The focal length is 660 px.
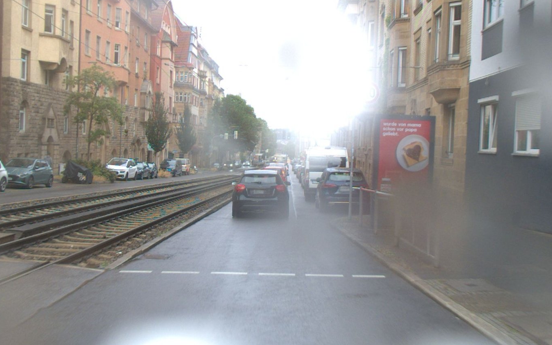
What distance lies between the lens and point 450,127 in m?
25.0

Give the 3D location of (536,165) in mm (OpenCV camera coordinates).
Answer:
(6120, -150, 15623)

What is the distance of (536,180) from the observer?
51.3 ft

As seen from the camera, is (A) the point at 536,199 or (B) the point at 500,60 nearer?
(A) the point at 536,199

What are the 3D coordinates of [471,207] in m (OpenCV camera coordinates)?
(6.21, 1.06, 21.10)

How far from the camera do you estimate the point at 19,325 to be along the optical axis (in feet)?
20.1

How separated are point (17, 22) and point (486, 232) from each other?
114 ft

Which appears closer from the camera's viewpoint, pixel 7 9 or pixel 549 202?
pixel 549 202

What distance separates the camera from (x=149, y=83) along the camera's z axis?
76.1m

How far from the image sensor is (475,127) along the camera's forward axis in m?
21.0

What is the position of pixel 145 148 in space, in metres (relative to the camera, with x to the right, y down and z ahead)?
(-15.66, -2.77, 78.47)

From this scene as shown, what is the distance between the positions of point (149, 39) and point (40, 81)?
34849 mm

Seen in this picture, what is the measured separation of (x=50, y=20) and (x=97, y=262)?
43.0 meters

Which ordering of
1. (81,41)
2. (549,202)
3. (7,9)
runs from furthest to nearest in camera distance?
(81,41) → (7,9) → (549,202)

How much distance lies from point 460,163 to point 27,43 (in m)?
30.5

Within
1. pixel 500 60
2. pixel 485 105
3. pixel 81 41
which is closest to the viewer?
pixel 500 60

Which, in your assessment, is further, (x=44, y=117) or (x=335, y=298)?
(x=44, y=117)

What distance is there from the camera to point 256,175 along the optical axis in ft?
64.2

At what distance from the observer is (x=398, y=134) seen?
50.2ft

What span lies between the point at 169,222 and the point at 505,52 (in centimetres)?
1016

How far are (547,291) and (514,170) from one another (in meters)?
10.4

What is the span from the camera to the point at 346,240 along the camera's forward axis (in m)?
13.5

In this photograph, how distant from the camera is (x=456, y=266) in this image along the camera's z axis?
31.3ft
